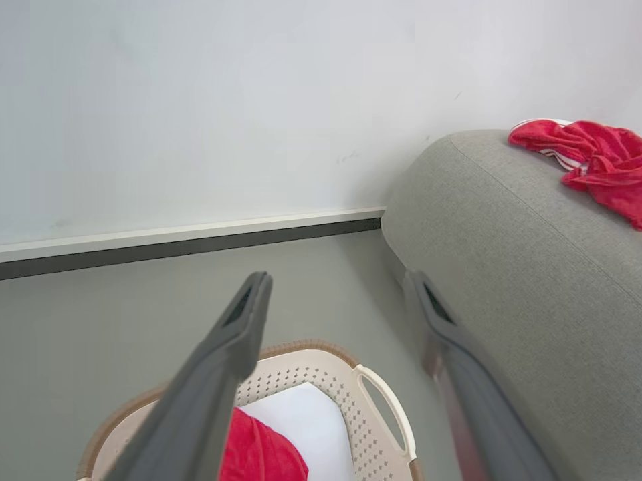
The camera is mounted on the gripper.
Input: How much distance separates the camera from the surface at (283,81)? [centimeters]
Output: 50.6 centimeters.
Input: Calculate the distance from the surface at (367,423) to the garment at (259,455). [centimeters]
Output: 13.1 centimeters.
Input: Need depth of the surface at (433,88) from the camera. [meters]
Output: 0.626 meters.
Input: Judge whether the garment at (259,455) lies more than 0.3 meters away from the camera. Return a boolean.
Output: True
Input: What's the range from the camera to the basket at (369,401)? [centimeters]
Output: 37.5 centimeters.
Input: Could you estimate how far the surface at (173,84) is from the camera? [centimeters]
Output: 44.9 centimeters.
